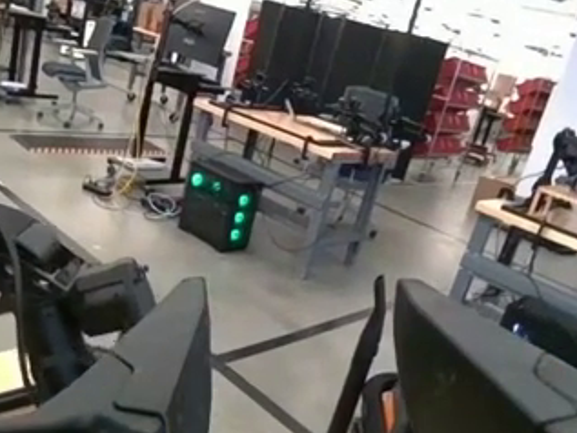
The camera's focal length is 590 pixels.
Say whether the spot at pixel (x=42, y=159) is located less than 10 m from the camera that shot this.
Yes.
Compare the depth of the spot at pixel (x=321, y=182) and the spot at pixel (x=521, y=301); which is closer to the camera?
The spot at pixel (x=521, y=301), it seems.
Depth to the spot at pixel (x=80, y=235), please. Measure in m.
It's roughly 3.26 m from the lens.
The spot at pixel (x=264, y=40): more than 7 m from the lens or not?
No.
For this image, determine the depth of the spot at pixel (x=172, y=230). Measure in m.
3.71 m.
